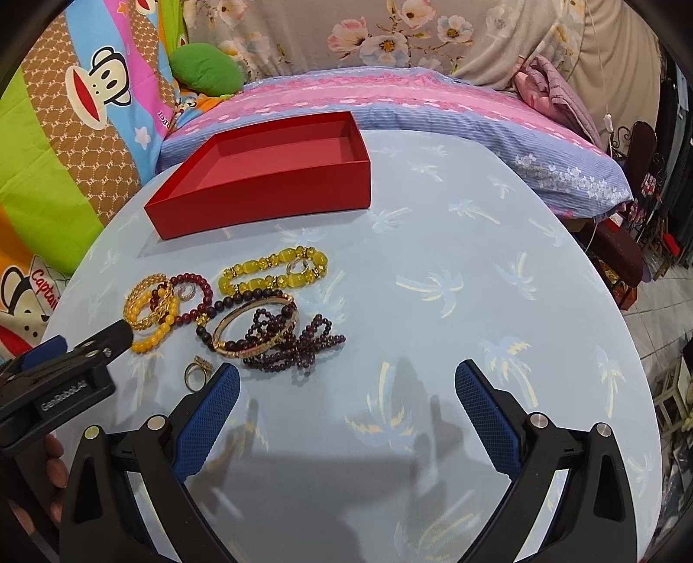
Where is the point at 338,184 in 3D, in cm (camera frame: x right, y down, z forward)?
(-0.9, -9.6, 22.8)

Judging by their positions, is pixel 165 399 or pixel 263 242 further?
pixel 263 242

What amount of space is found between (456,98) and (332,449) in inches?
32.66

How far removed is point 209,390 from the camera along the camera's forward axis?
0.084 meters

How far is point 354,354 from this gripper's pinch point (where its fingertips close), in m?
0.031

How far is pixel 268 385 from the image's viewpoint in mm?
150

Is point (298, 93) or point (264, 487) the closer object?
point (264, 487)

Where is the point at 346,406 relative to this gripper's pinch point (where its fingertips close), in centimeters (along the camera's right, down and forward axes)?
(-0.2, 2.8, 1.1)

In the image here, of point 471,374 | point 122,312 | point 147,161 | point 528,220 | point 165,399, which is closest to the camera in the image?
point 471,374

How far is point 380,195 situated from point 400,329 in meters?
0.161

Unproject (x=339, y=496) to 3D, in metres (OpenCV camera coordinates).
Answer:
(-0.004, 0.104, 0.107)

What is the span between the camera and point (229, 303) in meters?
0.187

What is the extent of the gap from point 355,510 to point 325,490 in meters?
0.019

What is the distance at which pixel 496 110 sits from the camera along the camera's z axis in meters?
0.532

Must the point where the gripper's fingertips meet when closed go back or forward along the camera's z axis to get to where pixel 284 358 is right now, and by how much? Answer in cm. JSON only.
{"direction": "forward", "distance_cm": 2.3}

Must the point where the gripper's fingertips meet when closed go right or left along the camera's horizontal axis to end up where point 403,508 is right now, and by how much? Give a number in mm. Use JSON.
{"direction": "right", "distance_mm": 27}

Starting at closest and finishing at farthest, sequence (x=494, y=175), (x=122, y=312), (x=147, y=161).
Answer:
(x=122, y=312)
(x=494, y=175)
(x=147, y=161)

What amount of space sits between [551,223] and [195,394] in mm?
347

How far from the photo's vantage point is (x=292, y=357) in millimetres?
155

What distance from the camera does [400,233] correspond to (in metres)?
0.227

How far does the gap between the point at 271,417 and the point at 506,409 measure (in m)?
0.120

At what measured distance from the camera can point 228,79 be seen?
0.697m

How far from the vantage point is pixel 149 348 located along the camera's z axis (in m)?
0.166

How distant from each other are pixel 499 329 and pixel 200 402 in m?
0.177

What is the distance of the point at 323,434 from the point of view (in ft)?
0.426

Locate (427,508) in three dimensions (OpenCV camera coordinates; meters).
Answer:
(0.040, 0.110, 0.099)

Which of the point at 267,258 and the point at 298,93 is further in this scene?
the point at 298,93
